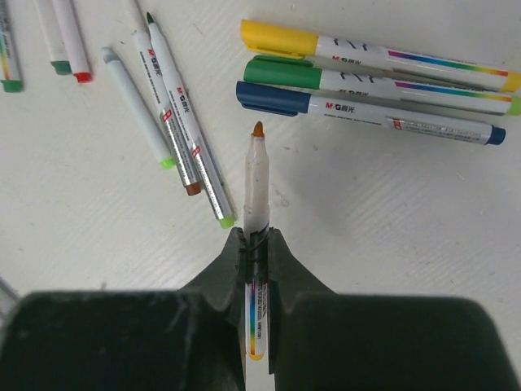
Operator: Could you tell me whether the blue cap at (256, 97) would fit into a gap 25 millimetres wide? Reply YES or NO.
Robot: YES
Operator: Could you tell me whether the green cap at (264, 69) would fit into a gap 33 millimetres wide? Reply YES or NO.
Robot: YES
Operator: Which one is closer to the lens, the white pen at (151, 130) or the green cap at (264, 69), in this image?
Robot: green cap
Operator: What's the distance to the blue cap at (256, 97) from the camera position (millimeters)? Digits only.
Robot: 176
